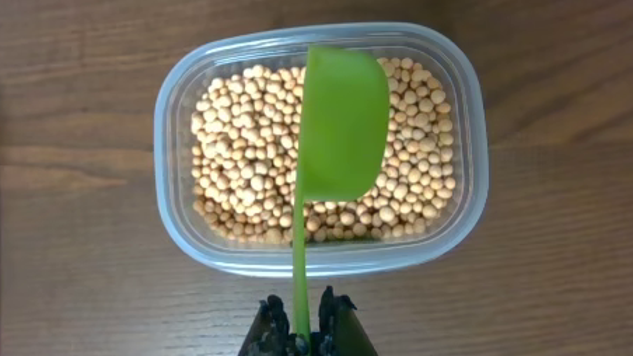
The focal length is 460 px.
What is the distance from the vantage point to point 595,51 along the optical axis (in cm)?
28.4

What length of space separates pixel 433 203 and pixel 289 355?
6.61 inches

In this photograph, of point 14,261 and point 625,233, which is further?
point 14,261

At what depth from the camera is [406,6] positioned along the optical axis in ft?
0.963

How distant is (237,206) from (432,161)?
0.341 ft

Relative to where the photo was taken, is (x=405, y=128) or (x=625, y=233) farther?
(x=625, y=233)

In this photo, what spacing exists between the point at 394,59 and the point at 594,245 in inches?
6.50

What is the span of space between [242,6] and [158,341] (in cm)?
22.8

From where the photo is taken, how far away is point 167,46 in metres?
0.303

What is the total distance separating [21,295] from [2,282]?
0.057ft

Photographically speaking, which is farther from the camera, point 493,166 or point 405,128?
point 493,166

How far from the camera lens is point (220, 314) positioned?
28.9 cm

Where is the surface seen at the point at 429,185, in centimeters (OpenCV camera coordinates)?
(5.7, 0.4, 23.3)

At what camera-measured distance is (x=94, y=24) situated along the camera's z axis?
0.308 m

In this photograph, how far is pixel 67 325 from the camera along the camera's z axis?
29.5cm

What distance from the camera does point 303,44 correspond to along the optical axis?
223 millimetres

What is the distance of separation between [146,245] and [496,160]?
0.230 m

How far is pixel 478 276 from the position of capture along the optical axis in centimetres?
27.9

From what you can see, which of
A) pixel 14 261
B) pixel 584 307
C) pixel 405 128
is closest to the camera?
pixel 405 128

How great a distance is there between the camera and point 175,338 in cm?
29.0

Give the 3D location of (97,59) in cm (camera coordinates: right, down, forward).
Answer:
(-15.2, -8.2, 30.6)

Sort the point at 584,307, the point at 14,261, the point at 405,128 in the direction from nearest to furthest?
the point at 405,128
the point at 584,307
the point at 14,261

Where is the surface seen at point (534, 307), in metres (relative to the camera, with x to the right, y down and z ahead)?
(0.129, 0.077, 0.276)
